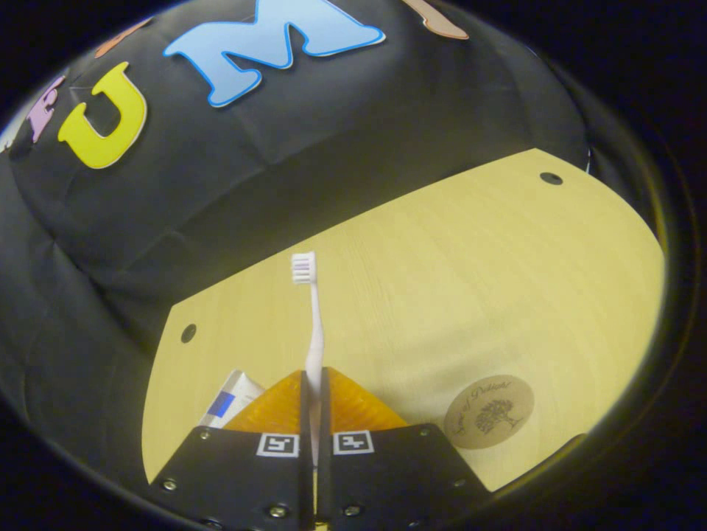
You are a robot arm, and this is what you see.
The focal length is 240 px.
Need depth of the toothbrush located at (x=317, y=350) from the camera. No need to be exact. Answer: About 14 centimetres
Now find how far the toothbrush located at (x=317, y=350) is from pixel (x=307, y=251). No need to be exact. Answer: About 39 centimetres
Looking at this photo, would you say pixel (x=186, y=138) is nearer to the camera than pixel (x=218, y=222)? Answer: Yes
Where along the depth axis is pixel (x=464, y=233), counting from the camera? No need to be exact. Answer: About 37 centimetres
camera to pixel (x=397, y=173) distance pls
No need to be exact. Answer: About 48 centimetres
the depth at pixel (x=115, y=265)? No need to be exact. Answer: About 38 centimetres
